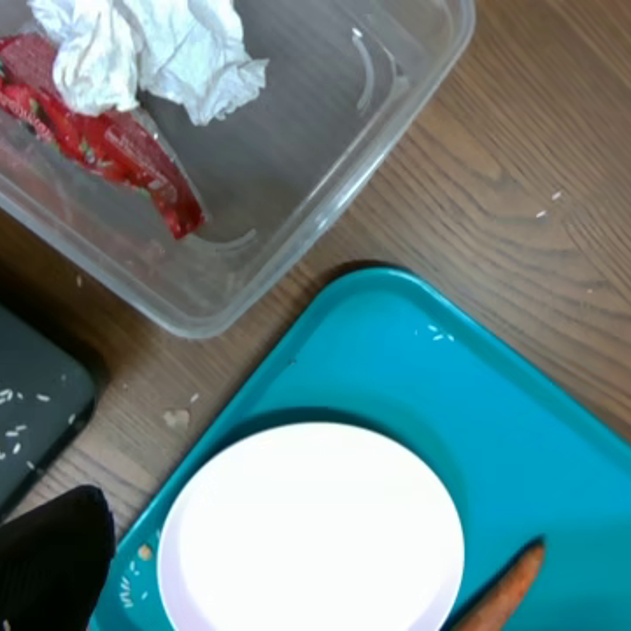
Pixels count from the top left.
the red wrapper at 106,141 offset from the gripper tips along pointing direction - 21.8 centimeters
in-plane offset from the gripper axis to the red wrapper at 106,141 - left 13.8 centimeters, up 2.8 centimeters
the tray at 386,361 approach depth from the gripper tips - 23.5 centimeters
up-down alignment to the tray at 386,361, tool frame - down 10.8 centimeters
